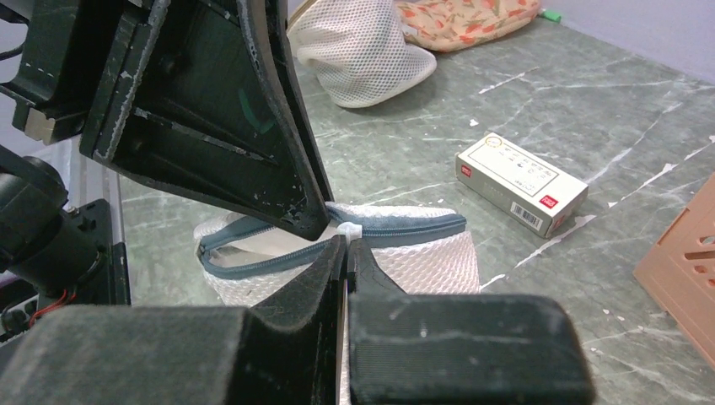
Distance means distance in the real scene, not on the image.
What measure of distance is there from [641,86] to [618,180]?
18.1cm

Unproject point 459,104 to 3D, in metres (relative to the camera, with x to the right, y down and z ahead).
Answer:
(0.127, -0.129, 0.490)

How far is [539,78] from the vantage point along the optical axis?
19.85 inches

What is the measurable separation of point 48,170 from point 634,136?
595 millimetres

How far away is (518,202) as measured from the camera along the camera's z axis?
1.115ft

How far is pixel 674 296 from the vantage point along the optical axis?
27.1 cm

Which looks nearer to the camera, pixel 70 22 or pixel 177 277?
pixel 70 22

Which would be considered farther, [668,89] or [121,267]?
[668,89]

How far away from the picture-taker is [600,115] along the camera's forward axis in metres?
0.44

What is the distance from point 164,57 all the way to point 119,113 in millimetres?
22

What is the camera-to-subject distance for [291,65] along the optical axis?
148 mm

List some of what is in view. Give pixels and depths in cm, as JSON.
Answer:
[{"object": "zipper", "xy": [261, 266], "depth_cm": 15.8}, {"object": "small box", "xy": [521, 181], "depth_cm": 34.5}]

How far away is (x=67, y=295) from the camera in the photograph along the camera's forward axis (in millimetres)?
359

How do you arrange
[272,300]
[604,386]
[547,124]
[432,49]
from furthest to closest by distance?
[432,49]
[547,124]
[604,386]
[272,300]

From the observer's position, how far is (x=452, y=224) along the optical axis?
0.17m

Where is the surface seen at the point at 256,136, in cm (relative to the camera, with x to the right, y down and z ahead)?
(-3.8, -2.3, 13.1)

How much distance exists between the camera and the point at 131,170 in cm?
12.3

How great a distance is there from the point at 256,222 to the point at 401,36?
0.38 metres
